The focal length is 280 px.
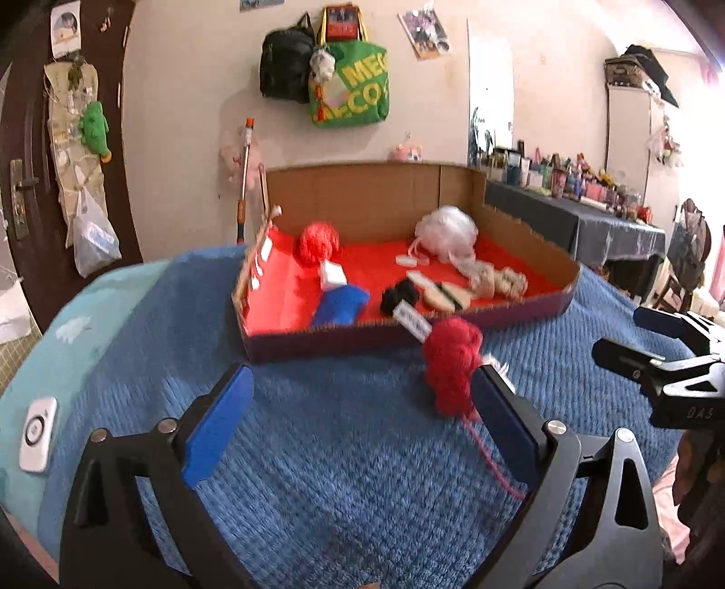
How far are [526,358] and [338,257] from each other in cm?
29.1

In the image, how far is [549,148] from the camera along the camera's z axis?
1253 mm

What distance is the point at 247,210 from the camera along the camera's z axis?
3.770 ft

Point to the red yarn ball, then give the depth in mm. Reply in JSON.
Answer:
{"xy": [453, 367], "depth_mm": 178}

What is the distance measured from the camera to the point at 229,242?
4.038 feet

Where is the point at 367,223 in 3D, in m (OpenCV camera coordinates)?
(0.012, -0.107, 0.447)

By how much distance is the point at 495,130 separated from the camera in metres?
1.174

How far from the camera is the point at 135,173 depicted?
3.124 feet

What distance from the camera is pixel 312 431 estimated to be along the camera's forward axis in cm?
17.3

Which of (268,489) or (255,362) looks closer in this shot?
(268,489)

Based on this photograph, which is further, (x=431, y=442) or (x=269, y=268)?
(x=269, y=268)

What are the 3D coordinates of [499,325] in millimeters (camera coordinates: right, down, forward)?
(140, 36, 256)

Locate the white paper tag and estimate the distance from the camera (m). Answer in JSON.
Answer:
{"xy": [411, 320], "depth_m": 0.217}

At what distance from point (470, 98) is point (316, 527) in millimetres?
1557

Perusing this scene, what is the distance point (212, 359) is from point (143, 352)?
3.70 inches

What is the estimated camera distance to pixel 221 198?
44.29 inches

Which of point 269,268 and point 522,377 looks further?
point 269,268

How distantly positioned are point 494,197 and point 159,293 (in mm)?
1361

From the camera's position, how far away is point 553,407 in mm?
173
